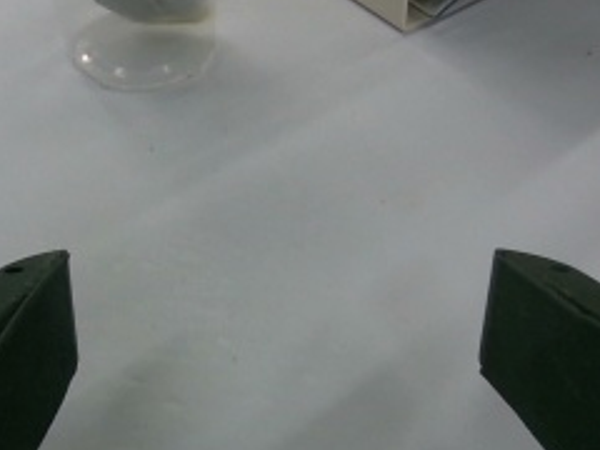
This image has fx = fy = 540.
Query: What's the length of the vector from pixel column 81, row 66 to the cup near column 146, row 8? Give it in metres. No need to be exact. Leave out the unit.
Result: 0.03
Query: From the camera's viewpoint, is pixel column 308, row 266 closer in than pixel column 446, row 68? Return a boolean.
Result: true
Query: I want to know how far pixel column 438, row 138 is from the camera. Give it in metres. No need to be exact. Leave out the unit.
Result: 0.17
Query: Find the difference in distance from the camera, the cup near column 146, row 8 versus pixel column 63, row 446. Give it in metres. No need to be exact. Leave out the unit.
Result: 0.05
